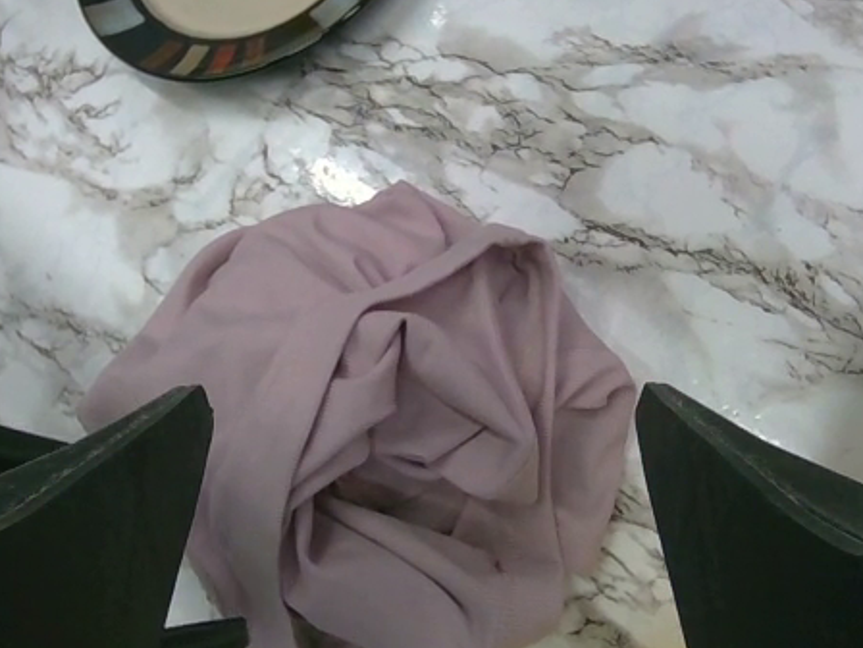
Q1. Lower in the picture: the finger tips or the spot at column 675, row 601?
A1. In the picture, the spot at column 675, row 601 appears lower than the finger tips.

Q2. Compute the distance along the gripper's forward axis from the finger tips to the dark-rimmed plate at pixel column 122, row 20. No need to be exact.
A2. Something like 32 centimetres.

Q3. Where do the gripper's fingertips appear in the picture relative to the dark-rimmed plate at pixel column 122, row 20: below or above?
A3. The gripper's fingertips appear below the dark-rimmed plate at pixel column 122, row 20 in the picture.

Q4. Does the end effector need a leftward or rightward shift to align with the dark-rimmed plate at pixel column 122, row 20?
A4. I'd say left.

